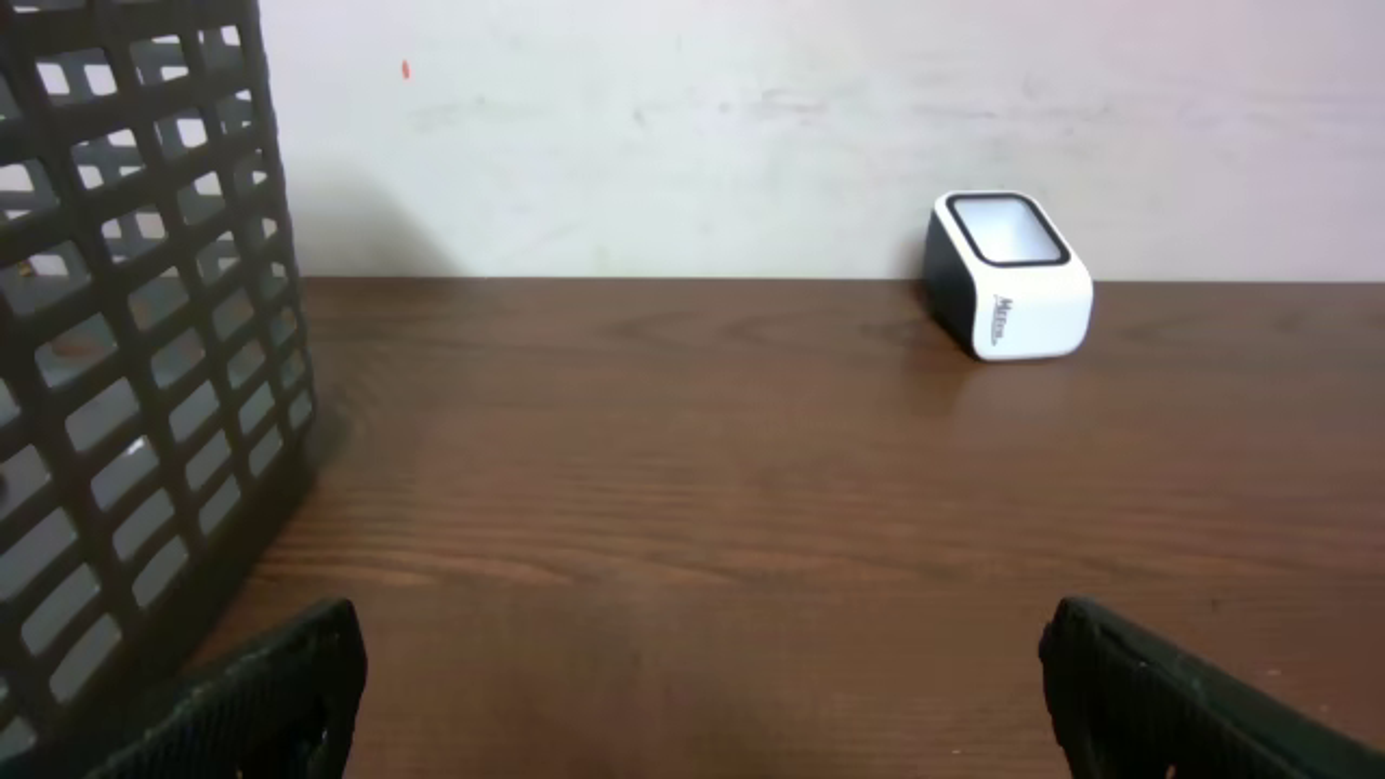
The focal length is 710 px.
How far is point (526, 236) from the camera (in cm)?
60.0
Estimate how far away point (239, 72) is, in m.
0.271
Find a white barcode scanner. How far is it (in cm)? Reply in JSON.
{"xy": [1007, 280], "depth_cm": 47.4}
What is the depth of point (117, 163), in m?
0.218
